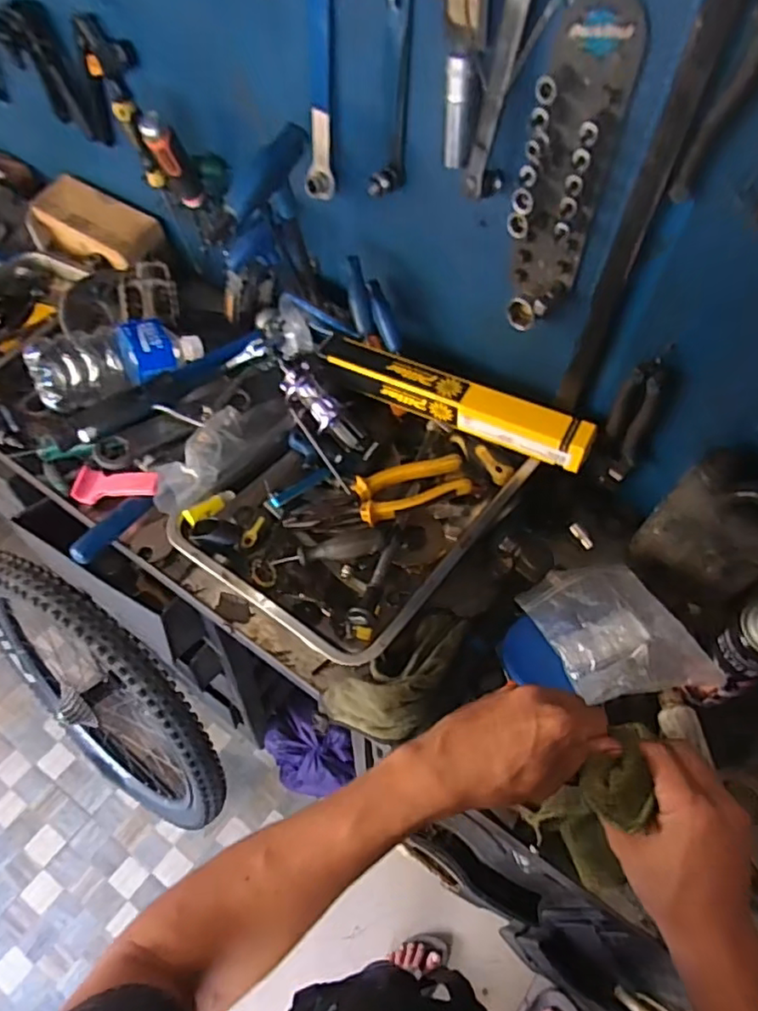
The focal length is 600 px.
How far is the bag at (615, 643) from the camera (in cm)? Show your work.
Edges: (505, 672), (700, 645)
Actual size across the line of sight: about 21.1 cm
Size in the image = sqrt((700 - 505)^2 + (672 - 645)^2) = 197 px
Distance = focal length * actual size / size in the image = 600 * 21.1 / 197 = 64.3 cm
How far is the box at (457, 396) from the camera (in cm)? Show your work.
Edges: (318, 356), (589, 450)
Actual size across the line of sight: about 34.6 cm
Size in the image = sqrt((589 - 318)^2 + (450 - 356)^2) = 287 px
Distance = focal length * actual size / size in the image = 600 * 34.6 / 287 = 72.3 cm
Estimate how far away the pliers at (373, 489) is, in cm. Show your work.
Edges: (290, 525), (465, 466)
Actual size across the line of sight: about 21.0 cm
Size in the image = sqrt((465 - 290)^2 + (525 - 466)^2) = 185 px
Distance = focal length * actual size / size in the image = 600 * 21.0 / 185 = 68.1 cm
